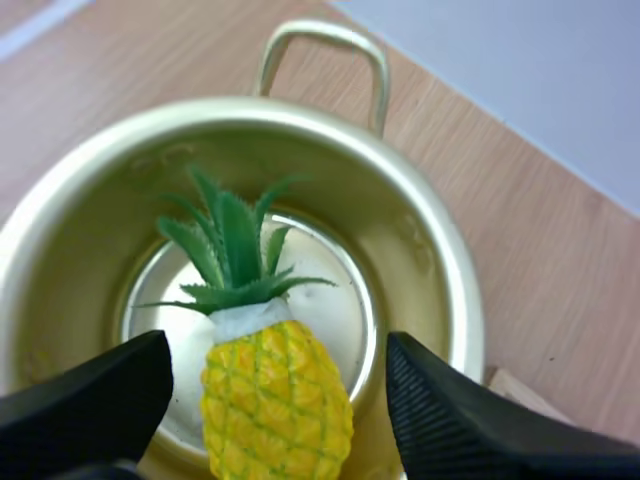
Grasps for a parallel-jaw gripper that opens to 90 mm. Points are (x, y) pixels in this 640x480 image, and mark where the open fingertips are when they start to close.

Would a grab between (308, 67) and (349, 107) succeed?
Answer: No

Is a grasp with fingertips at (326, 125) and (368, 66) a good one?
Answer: Yes

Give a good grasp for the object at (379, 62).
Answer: [[318, 109], [339, 65]]

